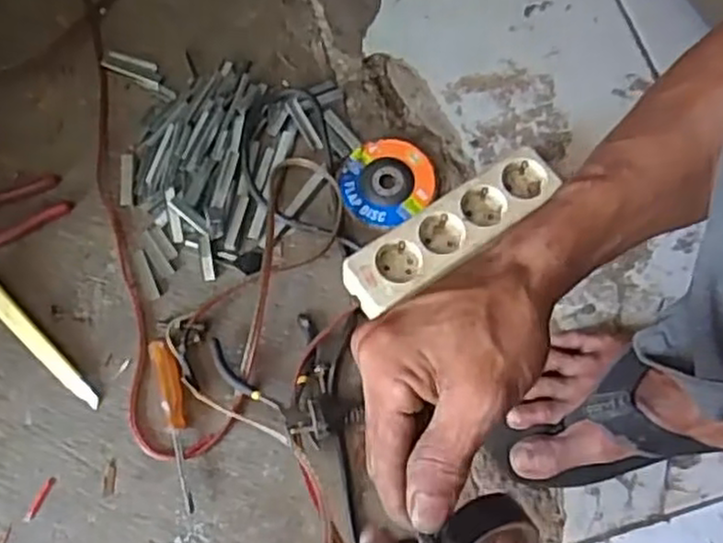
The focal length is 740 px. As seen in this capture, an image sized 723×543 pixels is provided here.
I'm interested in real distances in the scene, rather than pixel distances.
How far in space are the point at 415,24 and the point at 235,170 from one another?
0.784 ft

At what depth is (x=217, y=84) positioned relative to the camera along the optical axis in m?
0.698

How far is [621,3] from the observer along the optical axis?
29.32 inches

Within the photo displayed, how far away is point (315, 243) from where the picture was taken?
0.665m

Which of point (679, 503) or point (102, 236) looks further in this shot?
point (102, 236)

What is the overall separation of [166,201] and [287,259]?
120mm

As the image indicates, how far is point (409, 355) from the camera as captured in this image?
12.37 inches

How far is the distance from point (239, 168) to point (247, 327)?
149mm

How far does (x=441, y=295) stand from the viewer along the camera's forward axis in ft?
1.058

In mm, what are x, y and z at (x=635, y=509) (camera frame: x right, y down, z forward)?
(215, 188, 577)

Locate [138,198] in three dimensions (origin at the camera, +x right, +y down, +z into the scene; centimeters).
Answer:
(-20.5, -6.6, 67.2)

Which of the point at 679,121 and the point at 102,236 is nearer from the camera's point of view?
the point at 679,121

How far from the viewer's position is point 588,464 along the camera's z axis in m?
0.567

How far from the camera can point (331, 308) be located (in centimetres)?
63.8

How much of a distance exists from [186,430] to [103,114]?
1.024 ft

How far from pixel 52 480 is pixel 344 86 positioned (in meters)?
0.446

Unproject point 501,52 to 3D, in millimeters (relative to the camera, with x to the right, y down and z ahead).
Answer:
(138, -214, 739)

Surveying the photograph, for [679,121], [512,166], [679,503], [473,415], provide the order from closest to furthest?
[473,415]
[679,121]
[679,503]
[512,166]

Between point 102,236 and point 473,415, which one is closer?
point 473,415

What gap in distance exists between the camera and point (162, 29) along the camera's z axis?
0.736 meters

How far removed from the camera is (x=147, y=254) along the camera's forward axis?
2.146ft

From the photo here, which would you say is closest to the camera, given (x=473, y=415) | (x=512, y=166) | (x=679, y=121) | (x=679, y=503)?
(x=473, y=415)

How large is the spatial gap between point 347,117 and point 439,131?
0.090 metres
